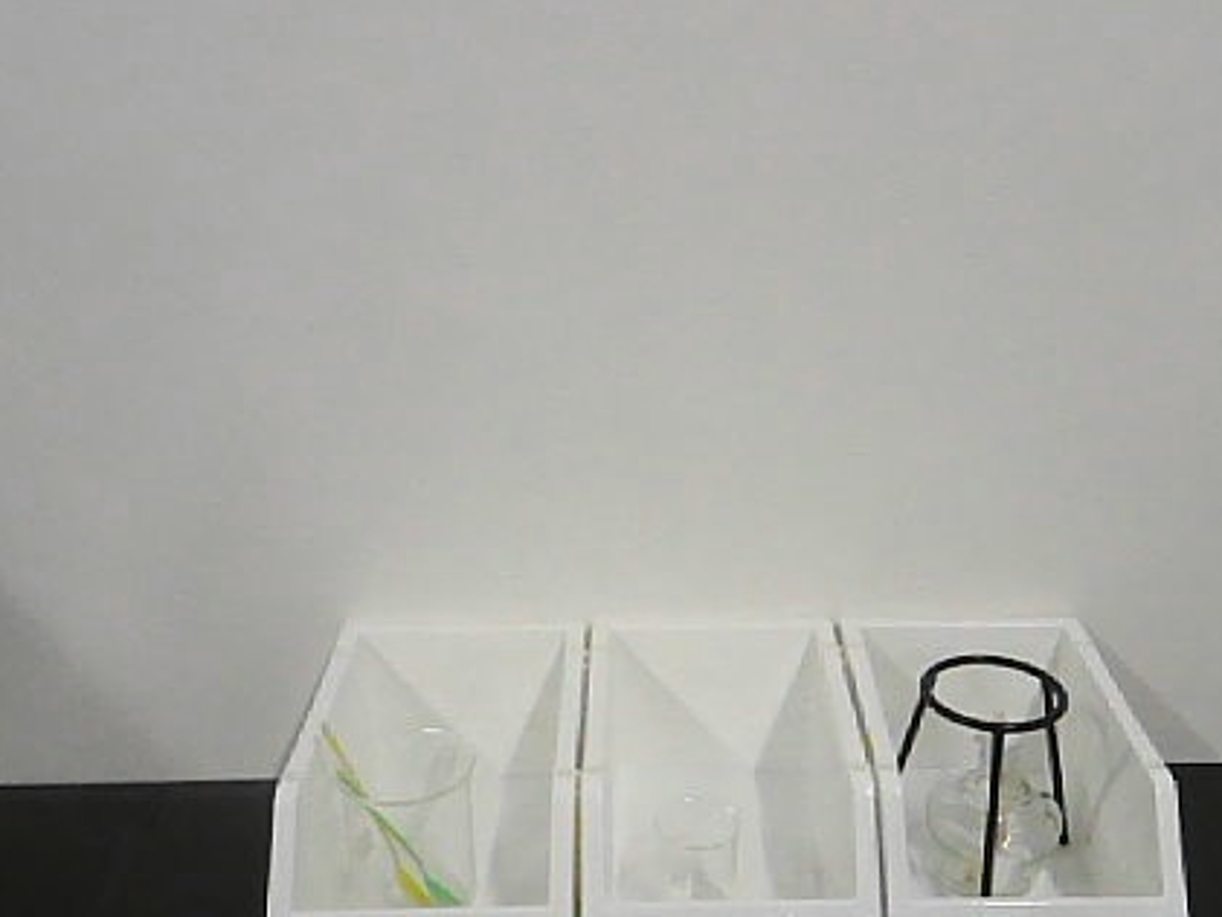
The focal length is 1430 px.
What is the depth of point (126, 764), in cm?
94.4
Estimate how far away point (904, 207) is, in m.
0.812
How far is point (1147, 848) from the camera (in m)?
0.762
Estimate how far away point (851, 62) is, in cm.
77.9
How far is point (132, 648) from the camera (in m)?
0.916
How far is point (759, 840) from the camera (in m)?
0.883
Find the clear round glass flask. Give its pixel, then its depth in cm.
(950, 860), 83.9 cm
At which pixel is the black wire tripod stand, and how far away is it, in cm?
(1040, 724), 92.5 cm
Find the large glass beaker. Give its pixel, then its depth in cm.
(393, 796), 91.9 cm
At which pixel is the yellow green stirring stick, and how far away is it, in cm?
(407, 869), 84.0 cm
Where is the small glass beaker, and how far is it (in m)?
(700, 828), 0.880 m
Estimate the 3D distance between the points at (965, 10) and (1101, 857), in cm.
48.2
